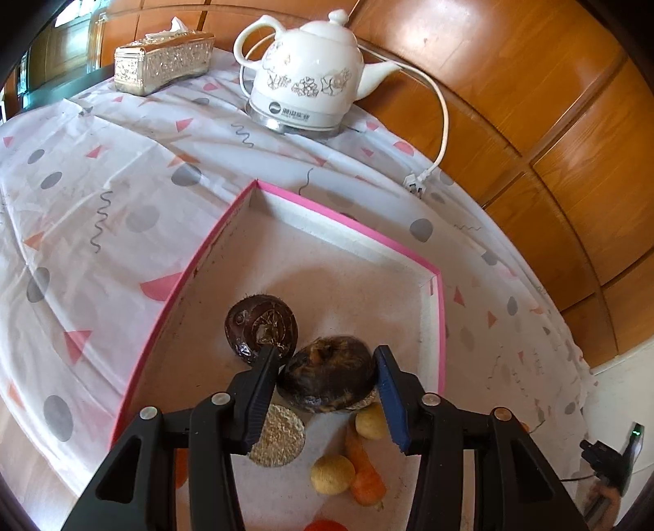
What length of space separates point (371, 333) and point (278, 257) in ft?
0.301

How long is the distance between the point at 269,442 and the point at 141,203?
0.204 metres

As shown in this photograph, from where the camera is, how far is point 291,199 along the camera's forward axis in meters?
0.192

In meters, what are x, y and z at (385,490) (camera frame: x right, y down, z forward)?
(0.038, 0.130, 0.114)

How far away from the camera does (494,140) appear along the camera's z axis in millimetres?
296

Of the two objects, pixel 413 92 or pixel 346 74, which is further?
pixel 413 92

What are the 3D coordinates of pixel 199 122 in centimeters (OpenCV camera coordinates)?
(-15.3, -19.7, 23.1)

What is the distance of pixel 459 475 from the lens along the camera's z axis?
4.1cm

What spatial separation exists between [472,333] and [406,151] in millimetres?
298

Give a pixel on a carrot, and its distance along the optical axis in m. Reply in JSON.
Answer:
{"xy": [366, 476], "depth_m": 0.117}

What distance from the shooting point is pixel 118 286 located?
5.05 inches

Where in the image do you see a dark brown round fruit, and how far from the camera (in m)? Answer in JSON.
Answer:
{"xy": [327, 378], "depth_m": 0.099}

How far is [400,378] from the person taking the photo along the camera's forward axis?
0.089 meters

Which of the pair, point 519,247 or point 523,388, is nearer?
point 523,388

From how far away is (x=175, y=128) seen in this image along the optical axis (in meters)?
0.220

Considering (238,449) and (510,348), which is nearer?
(238,449)

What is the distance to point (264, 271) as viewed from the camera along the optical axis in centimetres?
17.8

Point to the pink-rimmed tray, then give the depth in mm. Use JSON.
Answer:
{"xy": [346, 221], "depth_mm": 202}

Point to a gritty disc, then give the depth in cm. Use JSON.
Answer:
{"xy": [280, 441], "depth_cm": 10.5}

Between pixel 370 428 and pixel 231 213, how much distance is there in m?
0.168

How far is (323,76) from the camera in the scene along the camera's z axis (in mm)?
224
